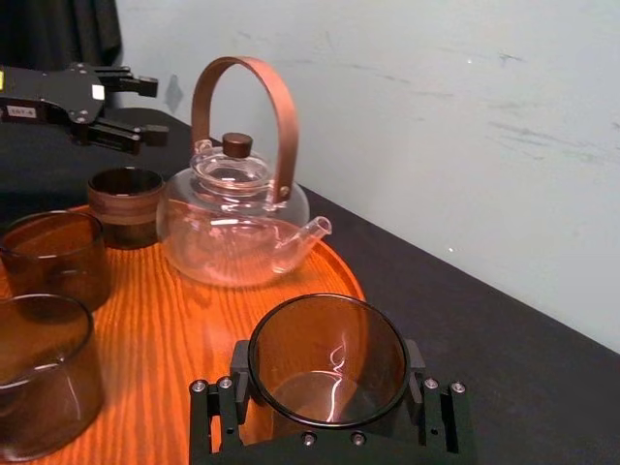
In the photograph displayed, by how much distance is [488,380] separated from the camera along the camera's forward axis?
301 mm

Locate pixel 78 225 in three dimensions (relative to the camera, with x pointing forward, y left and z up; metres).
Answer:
(0.307, 0.189, 0.011)

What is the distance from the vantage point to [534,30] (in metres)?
0.344

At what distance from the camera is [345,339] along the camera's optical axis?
0.639 ft

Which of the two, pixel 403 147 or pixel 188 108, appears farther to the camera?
pixel 188 108

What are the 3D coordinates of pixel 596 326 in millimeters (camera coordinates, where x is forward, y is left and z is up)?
(375, -282, -88)

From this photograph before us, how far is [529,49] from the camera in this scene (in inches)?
13.79

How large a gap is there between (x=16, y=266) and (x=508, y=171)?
432mm

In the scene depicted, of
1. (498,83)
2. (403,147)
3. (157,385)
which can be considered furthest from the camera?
(403,147)

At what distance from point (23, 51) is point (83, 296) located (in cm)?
86.6

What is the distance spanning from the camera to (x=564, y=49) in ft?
1.093

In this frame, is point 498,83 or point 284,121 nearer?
point 284,121

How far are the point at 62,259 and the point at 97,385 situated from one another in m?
0.093

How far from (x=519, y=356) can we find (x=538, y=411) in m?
0.056

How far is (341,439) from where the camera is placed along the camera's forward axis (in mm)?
121

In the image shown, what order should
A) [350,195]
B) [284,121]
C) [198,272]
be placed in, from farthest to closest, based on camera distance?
[350,195], [198,272], [284,121]

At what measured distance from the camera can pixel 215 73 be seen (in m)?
0.326

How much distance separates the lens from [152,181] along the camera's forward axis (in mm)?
394

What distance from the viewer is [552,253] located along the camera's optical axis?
384 mm

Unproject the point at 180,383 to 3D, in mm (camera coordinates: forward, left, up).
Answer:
(254, 88, -97)

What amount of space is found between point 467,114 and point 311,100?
22.6 centimetres

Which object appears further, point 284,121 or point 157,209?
point 157,209

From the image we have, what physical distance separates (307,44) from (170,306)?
0.397m
